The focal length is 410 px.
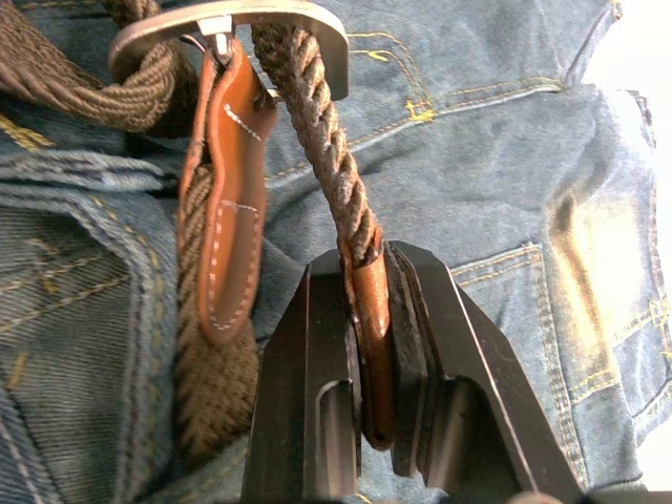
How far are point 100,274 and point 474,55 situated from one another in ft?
0.660

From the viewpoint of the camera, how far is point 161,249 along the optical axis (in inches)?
3.18

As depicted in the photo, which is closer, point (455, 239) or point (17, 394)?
point (17, 394)

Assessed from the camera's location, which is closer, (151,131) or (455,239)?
(151,131)

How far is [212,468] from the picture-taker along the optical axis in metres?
0.078

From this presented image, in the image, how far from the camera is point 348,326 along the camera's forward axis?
66mm

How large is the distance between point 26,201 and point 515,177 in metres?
0.204

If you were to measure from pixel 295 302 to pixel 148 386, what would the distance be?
3.5cm

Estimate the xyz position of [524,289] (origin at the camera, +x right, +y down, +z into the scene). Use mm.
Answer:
(96, 19, 211)

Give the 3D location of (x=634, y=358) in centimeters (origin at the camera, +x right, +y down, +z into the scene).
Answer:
(20.7, 7.5, 28.3)

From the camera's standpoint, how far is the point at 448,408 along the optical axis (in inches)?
2.36

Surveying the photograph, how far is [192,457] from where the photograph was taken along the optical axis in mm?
80

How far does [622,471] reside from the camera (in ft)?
0.779

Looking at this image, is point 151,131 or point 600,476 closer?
point 151,131

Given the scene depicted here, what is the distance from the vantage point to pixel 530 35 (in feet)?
0.767

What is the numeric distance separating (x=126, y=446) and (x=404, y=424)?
2.16 inches

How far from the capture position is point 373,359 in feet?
0.215
